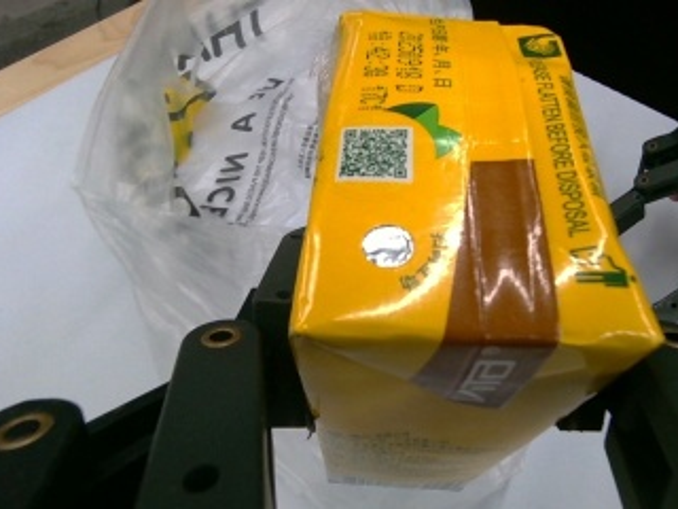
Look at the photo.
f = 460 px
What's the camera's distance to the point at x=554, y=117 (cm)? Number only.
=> 7.9
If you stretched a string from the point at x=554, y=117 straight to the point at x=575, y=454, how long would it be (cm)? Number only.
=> 20.6
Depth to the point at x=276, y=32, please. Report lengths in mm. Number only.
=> 324
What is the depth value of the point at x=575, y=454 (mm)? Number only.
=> 222
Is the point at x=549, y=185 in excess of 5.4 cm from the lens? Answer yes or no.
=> yes
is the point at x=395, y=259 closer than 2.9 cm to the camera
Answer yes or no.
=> no
